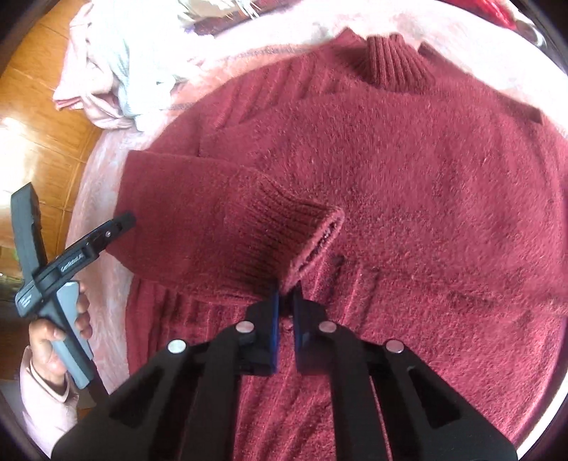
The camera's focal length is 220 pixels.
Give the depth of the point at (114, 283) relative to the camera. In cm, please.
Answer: 24.8 cm.
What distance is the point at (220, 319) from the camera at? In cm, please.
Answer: 15.4 cm.
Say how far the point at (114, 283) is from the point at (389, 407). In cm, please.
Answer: 35.5 cm.
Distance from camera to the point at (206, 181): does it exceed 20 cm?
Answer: Nope.
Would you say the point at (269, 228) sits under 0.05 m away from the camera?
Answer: Nope.
